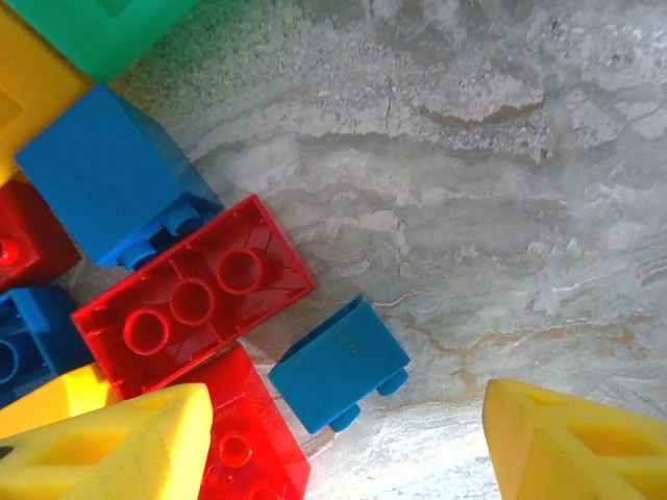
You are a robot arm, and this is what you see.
**Question:** Suppose the picture is rotated 270 degrees clockwise. Is the square yellow brick located at (40, 85) then in the top or bottom half?
A. top
B. bottom
**Answer:** B

**Question:** Where would you grab the square yellow brick located at (40, 85), its right or left side, to pull it in toward the middle of the image?
A. left
B. right
**Answer:** B

**Question:** A person stands in front of the camera, facing it. Which of their hands, right or left, is farther from the blue square brick located at (43, 346)?
A. right
B. left
**Answer:** B

**Question:** Would moving the gripper left in the camera's view bring it closer to the blue square brick located at (43, 346)?
A. yes
B. no
**Answer:** A

